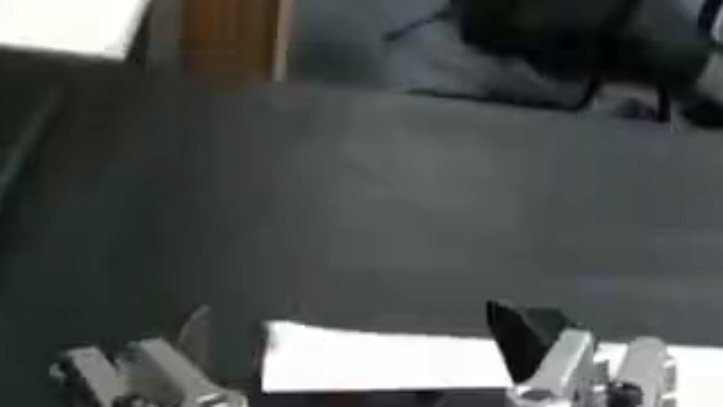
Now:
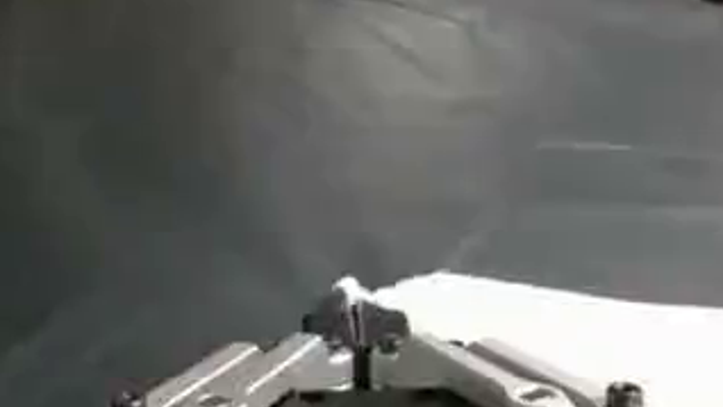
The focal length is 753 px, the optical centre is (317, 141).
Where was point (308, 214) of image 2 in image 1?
[284, 285]
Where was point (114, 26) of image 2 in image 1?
[140, 151]
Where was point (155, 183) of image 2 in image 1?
[174, 265]
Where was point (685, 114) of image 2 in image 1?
[575, 205]
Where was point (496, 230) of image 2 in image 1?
[422, 294]
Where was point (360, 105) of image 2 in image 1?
[324, 205]
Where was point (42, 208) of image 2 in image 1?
[94, 283]
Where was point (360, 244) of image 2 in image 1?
[321, 305]
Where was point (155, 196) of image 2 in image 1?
[174, 274]
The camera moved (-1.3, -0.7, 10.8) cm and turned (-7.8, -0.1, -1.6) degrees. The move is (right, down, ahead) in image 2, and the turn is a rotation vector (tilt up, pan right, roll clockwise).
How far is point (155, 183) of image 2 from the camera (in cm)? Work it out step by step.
Match in image 1: (174, 265)
Lens distortion: small
With the camera's turn undone = (174, 265) rotated by (7.8, 0.1, 1.6) degrees = (175, 157)
Disparity in y = 157 - 183 = -26 px
Pixels from centre = 157 - 141 = 16 px
Depth = (focal length * move down - pixels from centre * move ahead) / disparity = (753 * (-0.7) - 16 * 10.8) / (-26) = (-527.1 - 172.8) / (-26) = -699.9 / (-26) = 26.9 cm
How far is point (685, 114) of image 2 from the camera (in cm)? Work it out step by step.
Match in image 1: (575, 205)
Lens distortion: small
With the camera's turn undone = (575, 205) rotated by (7.8, 0.1, 1.6) degrees = (575, 110)
Disparity in x = 575 - 685 = -110 px
Pixels from centre = 575 - 317 = 258 px
Depth = (focal length * move right - pixels from centre * move ahead) / disparity = (753 * (-1.3) - 258 * 10.8) / (-110) = (-978.9 - 2786.4) / (-110) = -3765.3 / (-110) = 34.2 cm
